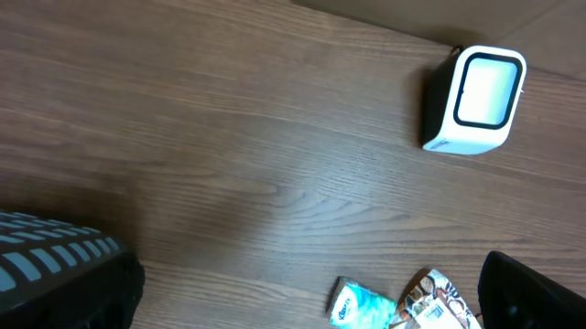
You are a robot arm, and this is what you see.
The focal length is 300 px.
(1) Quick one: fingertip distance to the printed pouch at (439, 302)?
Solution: 360 mm
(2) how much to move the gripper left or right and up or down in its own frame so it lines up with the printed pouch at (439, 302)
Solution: 184 mm to the right, 246 mm down
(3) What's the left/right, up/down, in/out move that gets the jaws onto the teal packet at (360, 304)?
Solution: 80 mm to the right, 239 mm down, 178 mm forward
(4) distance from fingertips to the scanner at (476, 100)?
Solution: 353 mm
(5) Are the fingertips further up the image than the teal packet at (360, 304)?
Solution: yes
